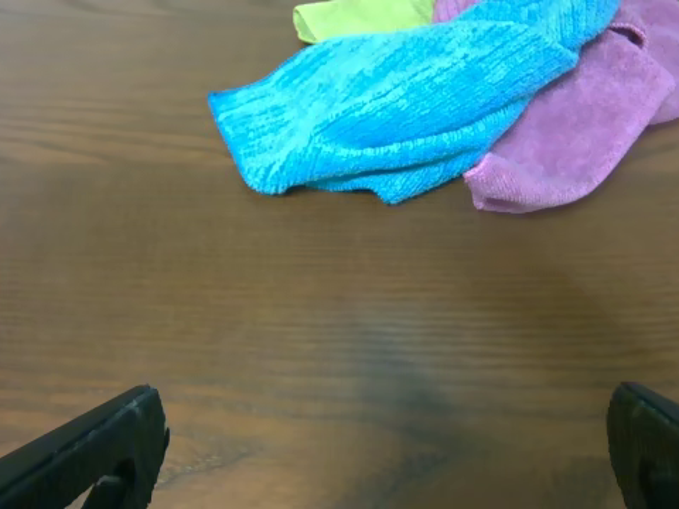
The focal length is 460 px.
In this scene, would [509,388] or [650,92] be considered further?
[650,92]

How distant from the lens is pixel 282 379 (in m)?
0.219

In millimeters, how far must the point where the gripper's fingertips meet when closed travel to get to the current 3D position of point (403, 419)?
117

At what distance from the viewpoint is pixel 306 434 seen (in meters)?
0.203

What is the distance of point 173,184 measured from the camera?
30.6cm

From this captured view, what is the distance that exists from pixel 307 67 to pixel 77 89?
7.41 inches

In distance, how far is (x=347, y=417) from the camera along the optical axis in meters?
0.206

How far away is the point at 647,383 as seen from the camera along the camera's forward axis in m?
0.201

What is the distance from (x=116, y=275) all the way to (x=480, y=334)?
0.654 feet

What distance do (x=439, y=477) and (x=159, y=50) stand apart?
40.0 cm

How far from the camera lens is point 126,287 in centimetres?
25.9

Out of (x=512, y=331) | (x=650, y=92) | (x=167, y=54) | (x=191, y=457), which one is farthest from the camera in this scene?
(x=167, y=54)

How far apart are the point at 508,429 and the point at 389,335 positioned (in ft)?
0.226

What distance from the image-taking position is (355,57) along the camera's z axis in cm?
31.7

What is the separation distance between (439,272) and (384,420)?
0.086 m

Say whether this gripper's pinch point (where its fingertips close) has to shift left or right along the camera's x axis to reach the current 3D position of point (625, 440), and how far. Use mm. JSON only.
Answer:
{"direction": "right", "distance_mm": 48}

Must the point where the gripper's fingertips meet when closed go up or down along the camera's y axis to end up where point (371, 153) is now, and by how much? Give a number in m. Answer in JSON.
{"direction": "up", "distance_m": 0.093}

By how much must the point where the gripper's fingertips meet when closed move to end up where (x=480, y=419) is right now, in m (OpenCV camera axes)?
(0.055, 0.039, 0.105)

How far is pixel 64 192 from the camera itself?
1.010 ft

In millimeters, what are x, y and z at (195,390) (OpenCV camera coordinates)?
(-66, 64, 220)

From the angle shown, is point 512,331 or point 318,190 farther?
point 318,190

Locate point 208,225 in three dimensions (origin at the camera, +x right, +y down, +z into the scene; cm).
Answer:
(-7.7, -1.7, 28.2)

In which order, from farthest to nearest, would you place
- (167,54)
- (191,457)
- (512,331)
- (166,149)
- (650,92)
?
(167,54) > (166,149) > (650,92) > (512,331) > (191,457)

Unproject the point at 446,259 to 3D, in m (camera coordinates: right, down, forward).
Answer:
(0.060, 0.003, 0.253)

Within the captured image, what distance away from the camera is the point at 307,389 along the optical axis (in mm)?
215

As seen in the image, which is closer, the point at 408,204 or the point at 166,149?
the point at 408,204

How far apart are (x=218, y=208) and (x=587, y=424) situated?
232 millimetres
